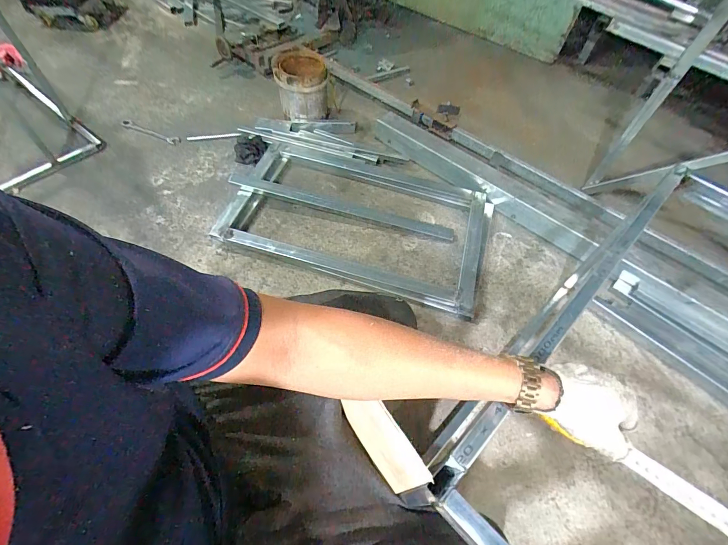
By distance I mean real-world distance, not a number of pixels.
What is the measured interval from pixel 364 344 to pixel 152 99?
1364 millimetres

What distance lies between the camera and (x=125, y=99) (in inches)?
49.43

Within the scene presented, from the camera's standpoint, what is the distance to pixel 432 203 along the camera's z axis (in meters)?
1.03

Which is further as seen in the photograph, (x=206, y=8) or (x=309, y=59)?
(x=206, y=8)

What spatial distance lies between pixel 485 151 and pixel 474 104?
29.8cm

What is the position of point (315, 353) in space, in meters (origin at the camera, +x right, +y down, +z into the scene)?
(-0.045, 0.075, 0.331)

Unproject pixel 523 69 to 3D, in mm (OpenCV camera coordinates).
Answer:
(550, -702, 1246)

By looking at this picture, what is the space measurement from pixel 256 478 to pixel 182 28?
1.95 metres

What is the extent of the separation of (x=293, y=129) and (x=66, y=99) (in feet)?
2.59

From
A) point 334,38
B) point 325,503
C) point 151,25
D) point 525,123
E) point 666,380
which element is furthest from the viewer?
point 151,25

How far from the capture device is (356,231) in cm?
98.2

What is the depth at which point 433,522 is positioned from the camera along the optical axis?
18.68 inches

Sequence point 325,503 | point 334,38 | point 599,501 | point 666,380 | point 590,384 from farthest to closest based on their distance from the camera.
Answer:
point 334,38 → point 666,380 → point 599,501 → point 325,503 → point 590,384

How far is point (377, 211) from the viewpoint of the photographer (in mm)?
1011

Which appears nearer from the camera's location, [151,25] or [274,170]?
[274,170]

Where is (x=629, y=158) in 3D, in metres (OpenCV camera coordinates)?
(0.766, -0.329, 1.043)

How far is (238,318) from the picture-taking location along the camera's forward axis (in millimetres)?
290

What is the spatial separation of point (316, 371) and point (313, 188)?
83.1cm

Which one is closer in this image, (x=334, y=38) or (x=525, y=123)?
(x=525, y=123)

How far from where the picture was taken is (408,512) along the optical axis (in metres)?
0.48

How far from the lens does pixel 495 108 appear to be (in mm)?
1223

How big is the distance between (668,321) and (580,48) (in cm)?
104.5

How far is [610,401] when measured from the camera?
360 mm
